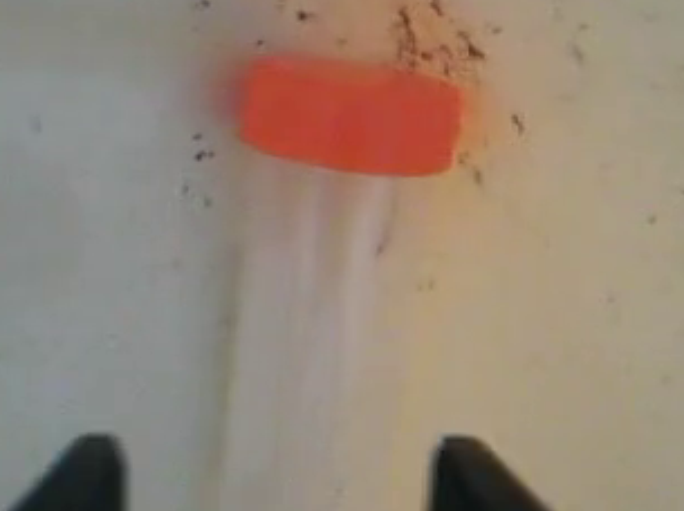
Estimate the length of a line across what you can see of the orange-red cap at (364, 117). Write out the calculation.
Actual size ≈ 3.4 cm
Edges: (240, 104), (458, 128)
Apparent size = √((458 - 240)² + (128 - 104)²) = 219 px
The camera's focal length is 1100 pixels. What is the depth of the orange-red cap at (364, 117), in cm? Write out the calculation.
Depth = focal length · actual size / apparent size = 1100 · 3.4 / 219 = 17.1 cm
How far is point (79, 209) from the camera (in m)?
0.17
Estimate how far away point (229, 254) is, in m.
0.18
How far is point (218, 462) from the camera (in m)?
0.19
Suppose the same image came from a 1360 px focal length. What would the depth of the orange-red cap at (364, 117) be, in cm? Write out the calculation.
Depth = focal length · actual size / apparent size = 1360 · 3.4 / 219 = 21.1 cm
